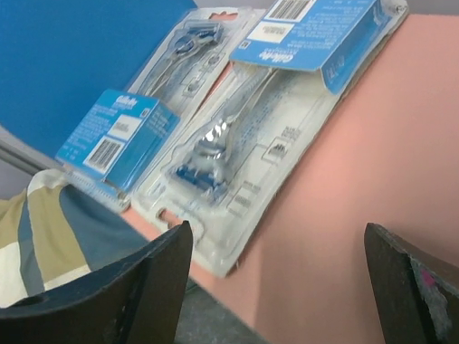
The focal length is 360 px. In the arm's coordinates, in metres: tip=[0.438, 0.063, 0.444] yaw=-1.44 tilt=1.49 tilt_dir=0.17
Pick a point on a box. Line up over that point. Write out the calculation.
Box: pixel (124, 129)
Going straight down, the gripper lands at: (301, 255)
Offset right in the picture: about -0.119 m
Offset up in the picture: about 0.106 m
Picture right, in the arm's axes = (cos(yaw), sin(yaw)) = (cos(-1.44), sin(-1.44)) = (0.130, -0.991)
Picture up, in the arm's axes = (-sin(yaw), cos(yaw)) = (0.991, 0.130)
Move = offset right * picture right + offset up * picture up = -0.119 * (0.130, -0.991) + 0.106 * (0.991, 0.130) = (0.090, 0.132) m
Goal = tip + move = (0.438, 0.063) + (0.090, 0.132) = (0.528, 0.195) m
Distance to move = sqrt(0.090^2 + 0.132^2) = 0.160 m
Lined up before the move (within 0.02 m)? 0.160 >= 0.02, so no
